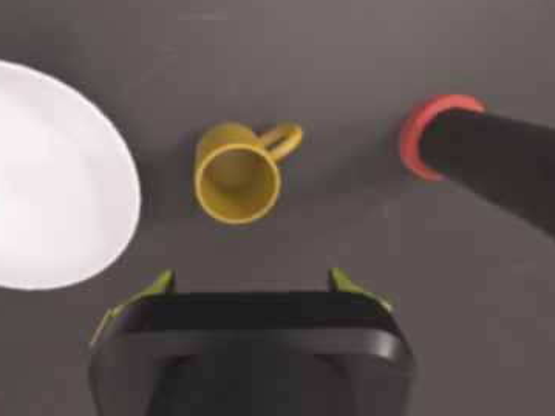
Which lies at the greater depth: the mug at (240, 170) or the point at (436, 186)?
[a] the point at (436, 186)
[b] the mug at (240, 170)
a
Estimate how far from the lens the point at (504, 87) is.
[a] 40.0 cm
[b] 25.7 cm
a
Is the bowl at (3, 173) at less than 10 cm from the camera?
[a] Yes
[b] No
b
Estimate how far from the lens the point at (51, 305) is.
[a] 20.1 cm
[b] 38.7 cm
b
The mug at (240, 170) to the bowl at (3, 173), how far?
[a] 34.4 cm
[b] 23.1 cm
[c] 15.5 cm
b
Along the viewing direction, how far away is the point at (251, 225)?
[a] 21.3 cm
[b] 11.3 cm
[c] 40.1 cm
c
